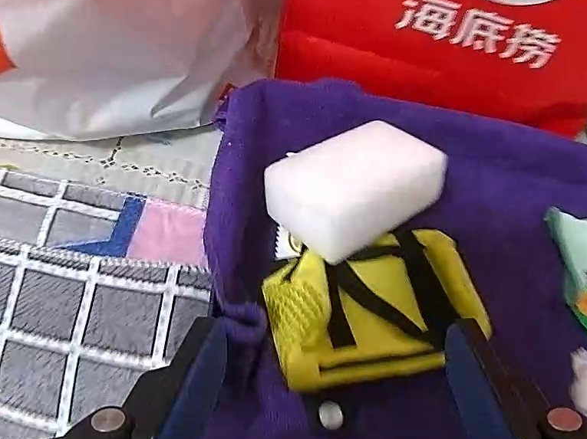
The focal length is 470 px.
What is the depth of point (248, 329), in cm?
18.8
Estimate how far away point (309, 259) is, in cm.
21.6
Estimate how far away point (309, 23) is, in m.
0.263
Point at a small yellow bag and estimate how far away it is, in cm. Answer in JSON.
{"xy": [382, 312], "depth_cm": 22.2}
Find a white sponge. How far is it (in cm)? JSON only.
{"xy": [355, 186], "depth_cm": 21.4}
